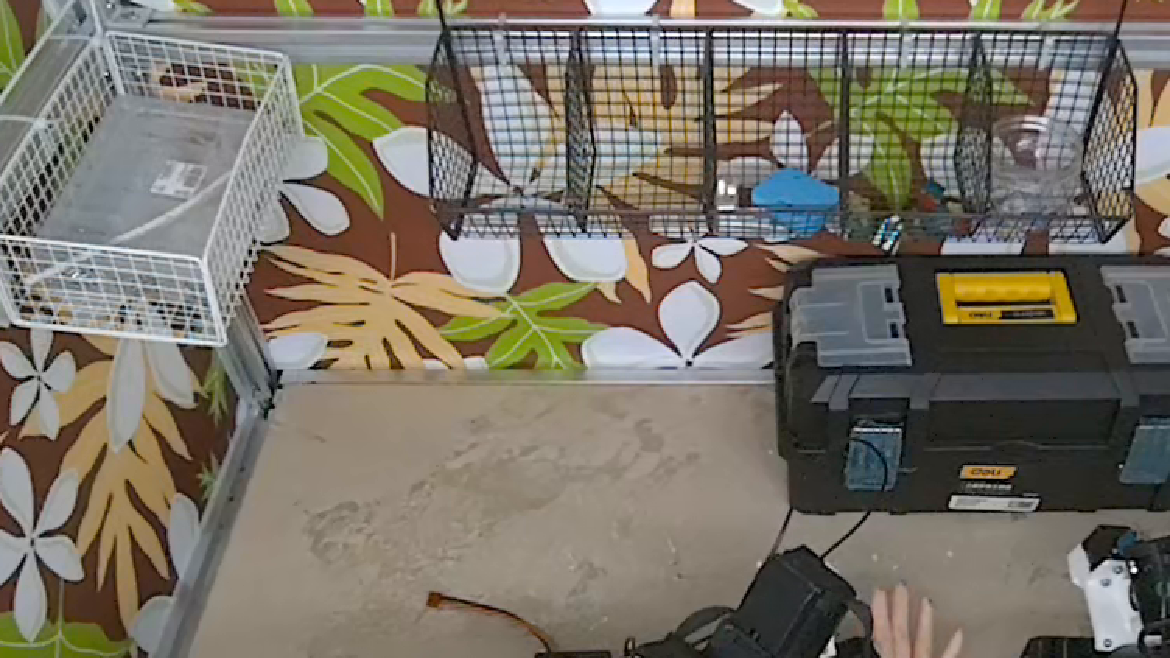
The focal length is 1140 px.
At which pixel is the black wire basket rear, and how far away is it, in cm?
(713, 109), 98.4 cm
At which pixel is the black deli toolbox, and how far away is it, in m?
(906, 385), 0.987 m
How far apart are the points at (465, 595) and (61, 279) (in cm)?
42.0
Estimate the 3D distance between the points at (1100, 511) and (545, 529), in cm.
53.9
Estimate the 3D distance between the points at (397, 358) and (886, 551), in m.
0.58
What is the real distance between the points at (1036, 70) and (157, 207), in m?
0.71
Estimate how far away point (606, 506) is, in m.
1.13
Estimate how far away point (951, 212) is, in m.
0.98
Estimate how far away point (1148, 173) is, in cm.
107.6
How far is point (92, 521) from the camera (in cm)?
96.8
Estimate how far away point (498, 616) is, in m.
1.04
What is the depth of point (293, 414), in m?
1.22
